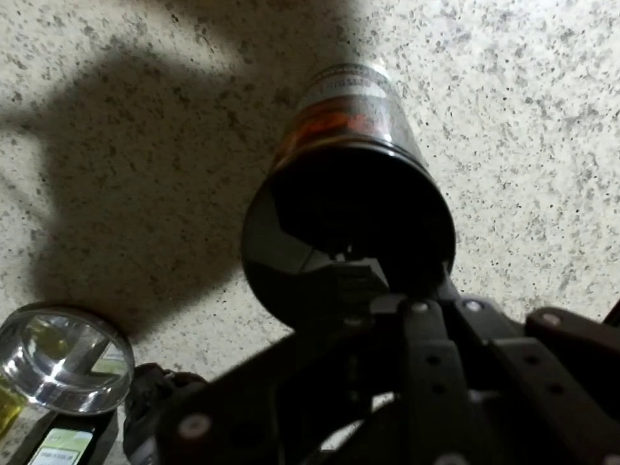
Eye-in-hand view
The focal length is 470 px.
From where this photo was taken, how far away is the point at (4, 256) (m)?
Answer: 0.444 m.
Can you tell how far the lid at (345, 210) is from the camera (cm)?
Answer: 17.1 cm.
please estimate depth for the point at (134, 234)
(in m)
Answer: 0.424 m.
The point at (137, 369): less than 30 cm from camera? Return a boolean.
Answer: False
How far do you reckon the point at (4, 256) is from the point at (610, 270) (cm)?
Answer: 54.6 cm.
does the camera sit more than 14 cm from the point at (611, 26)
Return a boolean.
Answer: True
